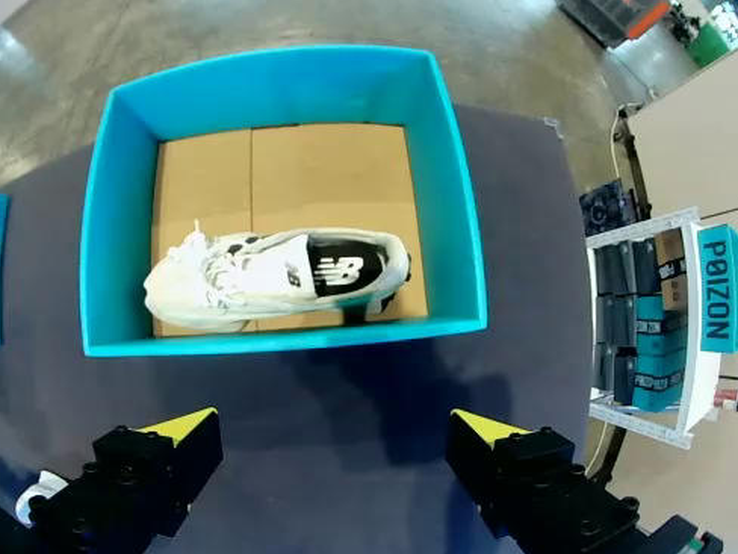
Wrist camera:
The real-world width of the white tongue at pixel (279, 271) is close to 4.4 cm.
